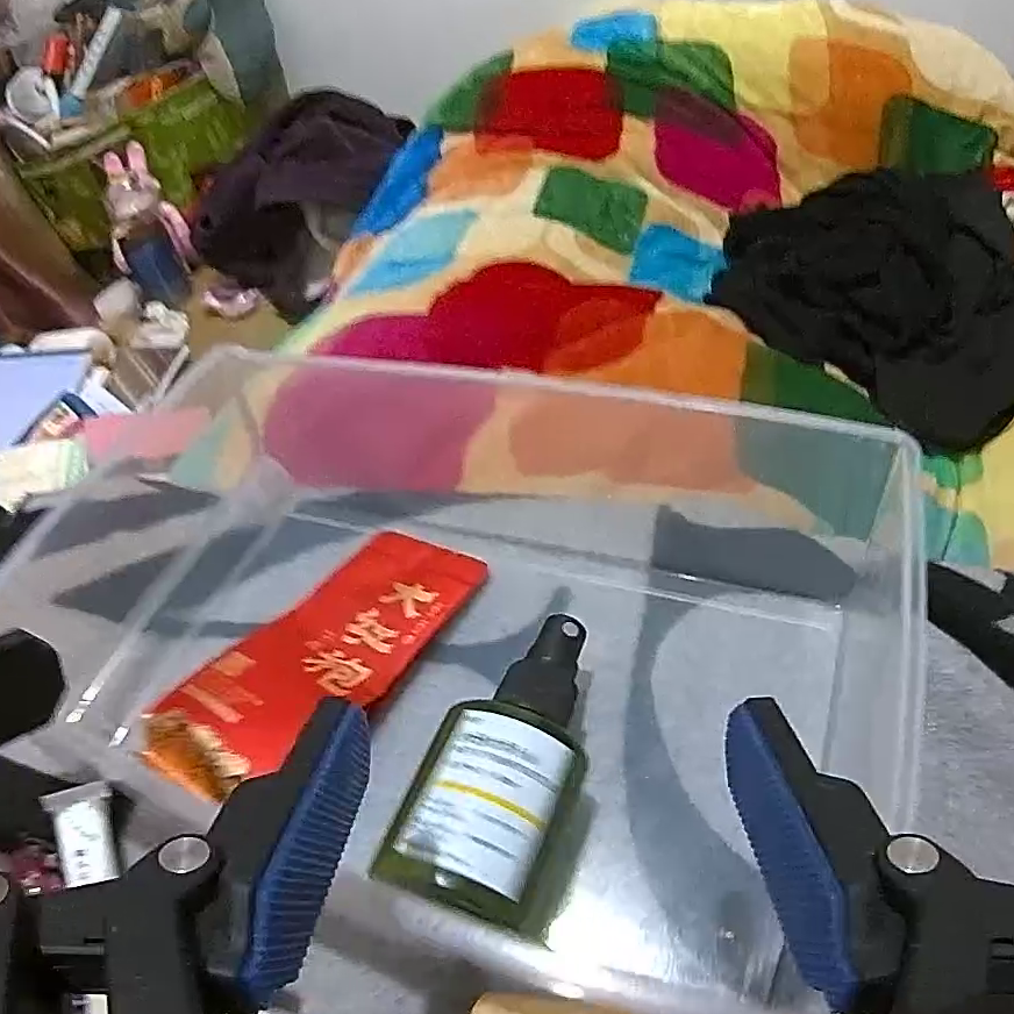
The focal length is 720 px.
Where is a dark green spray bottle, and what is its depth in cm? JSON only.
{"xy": [487, 800], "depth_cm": 15.7}
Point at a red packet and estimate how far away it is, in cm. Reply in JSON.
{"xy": [229, 727], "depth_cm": 19.2}
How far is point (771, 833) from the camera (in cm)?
9.1
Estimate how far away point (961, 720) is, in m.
0.188
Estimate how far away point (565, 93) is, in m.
0.648
